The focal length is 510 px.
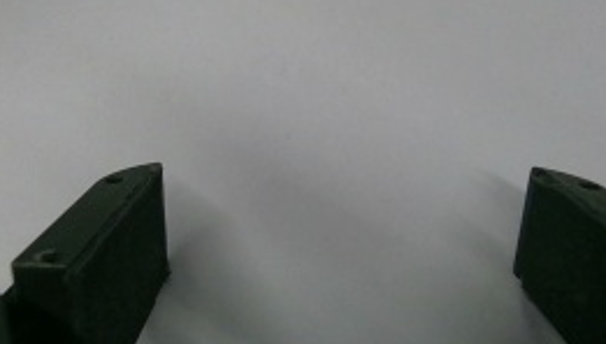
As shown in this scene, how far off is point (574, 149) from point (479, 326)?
0.051 metres

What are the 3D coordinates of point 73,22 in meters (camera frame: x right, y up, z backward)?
(-0.062, 0.041, -0.134)

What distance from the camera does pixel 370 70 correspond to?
0.425ft

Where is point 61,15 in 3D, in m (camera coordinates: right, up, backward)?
(-0.066, 0.043, -0.135)

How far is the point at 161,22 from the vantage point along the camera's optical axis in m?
0.135

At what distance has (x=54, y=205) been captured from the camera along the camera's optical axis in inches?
4.29

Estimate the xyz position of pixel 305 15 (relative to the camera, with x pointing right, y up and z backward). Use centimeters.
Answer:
(0.1, 4.3, -13.8)

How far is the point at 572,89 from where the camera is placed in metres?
0.129

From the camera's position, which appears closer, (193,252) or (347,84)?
(193,252)

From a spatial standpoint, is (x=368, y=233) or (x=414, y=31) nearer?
(x=368, y=233)

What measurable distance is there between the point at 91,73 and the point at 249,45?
41 millimetres

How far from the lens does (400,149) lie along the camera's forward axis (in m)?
0.119

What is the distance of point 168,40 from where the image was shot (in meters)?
0.132

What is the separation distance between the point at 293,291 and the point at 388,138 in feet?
0.140

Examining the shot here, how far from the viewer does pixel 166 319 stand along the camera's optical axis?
9.9 cm

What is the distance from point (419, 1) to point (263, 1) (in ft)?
0.144

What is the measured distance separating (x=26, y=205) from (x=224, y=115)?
0.048 meters

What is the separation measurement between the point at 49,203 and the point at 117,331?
0.052 m

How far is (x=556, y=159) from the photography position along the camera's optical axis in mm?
119

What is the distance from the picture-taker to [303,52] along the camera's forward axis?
13.2 cm

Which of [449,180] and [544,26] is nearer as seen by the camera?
[449,180]
